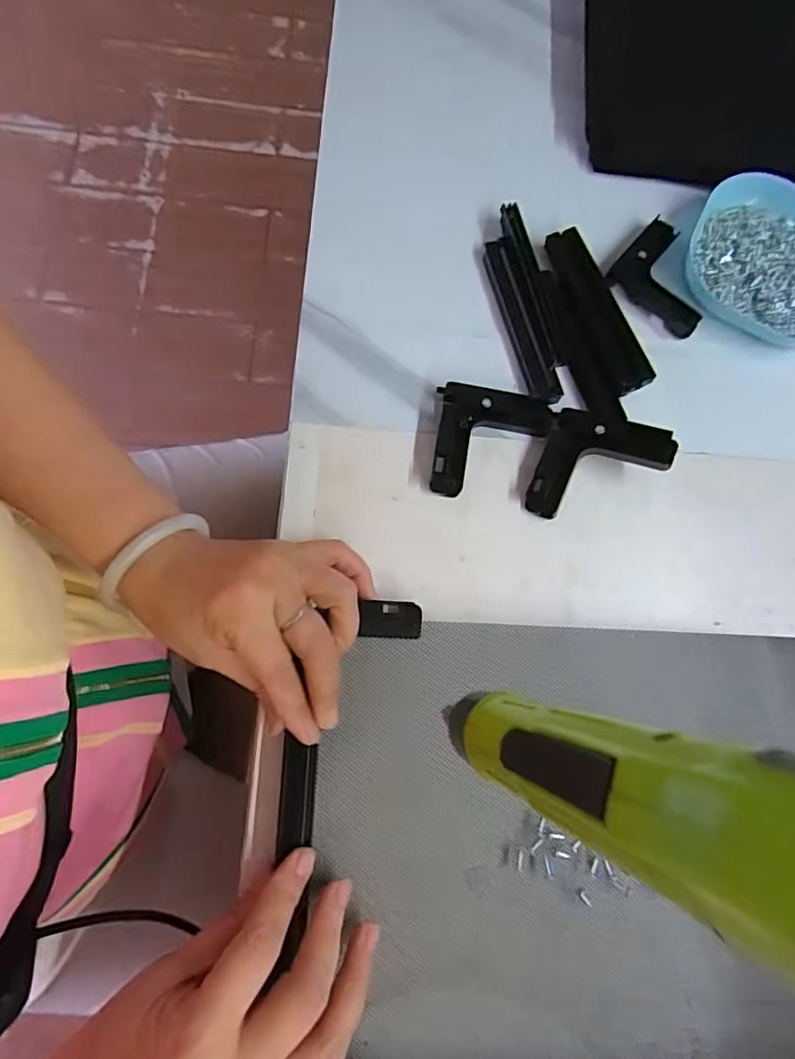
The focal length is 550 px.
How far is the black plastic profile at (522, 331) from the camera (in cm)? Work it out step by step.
Opposite edges: (493, 240), (550, 404)
Physical span ≈ 12.2 cm
Span in pixels = √((550 − 493)² + (404 − 240)²) = 174 px
Distance from the camera = focal length × physical span / span in pixels = 550 × 12.2 / 174 = 38.6 cm
